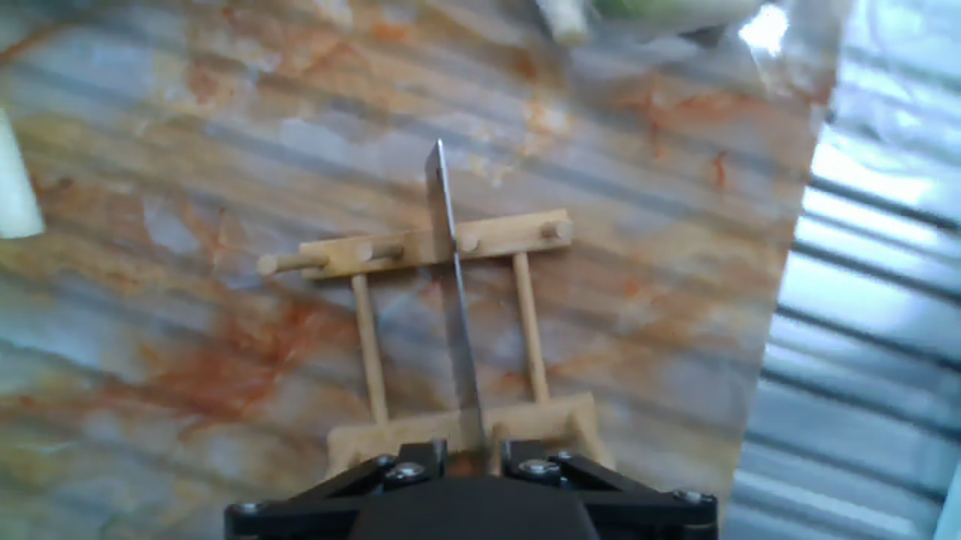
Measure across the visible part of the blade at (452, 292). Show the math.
True size ≈ 17.0 cm
Opposite edges: (432, 151), (474, 445)
Size in pixels = √((474 − 432)² + (445 − 151)²) = 297 px
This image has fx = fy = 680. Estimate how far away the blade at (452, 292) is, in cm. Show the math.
Depth = focal length × true size / size in pixels = 680 × 17.0 / 297 = 38.9 cm
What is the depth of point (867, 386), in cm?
39.7
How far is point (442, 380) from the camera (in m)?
0.40
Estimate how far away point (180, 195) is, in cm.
39.4
